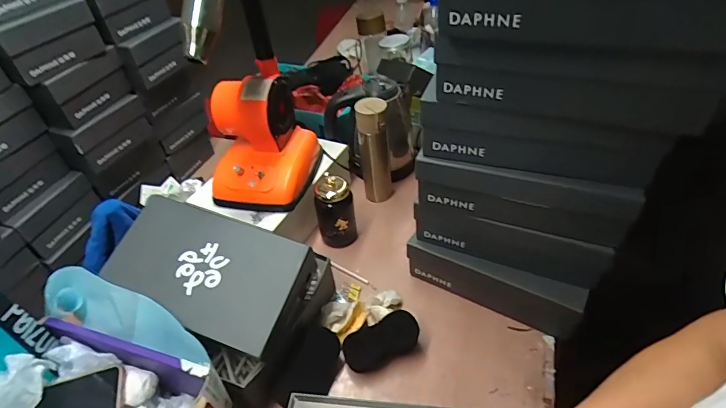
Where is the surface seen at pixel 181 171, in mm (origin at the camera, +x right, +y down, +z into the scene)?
(-465, -82, 1088)

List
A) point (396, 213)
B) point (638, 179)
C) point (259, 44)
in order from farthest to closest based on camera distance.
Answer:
point (396, 213)
point (259, 44)
point (638, 179)

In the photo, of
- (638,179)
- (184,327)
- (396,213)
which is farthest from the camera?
(396,213)

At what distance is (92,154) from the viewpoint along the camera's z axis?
0.810 m

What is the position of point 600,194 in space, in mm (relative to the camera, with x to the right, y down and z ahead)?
(308, -12, 551)

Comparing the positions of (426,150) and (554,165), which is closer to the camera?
(554,165)

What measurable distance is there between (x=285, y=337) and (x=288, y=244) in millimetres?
151

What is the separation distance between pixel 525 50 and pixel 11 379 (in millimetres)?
721

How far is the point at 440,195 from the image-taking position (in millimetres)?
656

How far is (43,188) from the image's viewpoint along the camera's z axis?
0.798 m

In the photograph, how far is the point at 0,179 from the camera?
0.727 metres

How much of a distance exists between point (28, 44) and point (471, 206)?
74.2 centimetres

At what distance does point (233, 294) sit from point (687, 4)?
64.5 cm

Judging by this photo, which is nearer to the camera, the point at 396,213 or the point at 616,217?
the point at 616,217

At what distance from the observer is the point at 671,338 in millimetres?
380

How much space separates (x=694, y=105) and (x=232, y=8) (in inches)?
27.08

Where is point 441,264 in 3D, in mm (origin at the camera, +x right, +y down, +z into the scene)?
(137, 106, 745)

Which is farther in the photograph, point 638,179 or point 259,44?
point 259,44

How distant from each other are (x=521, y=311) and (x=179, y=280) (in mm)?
551

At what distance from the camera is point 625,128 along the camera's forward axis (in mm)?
478

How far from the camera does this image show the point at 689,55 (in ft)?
1.316

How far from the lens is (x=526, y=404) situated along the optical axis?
630mm

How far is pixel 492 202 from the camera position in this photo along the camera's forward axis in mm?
621
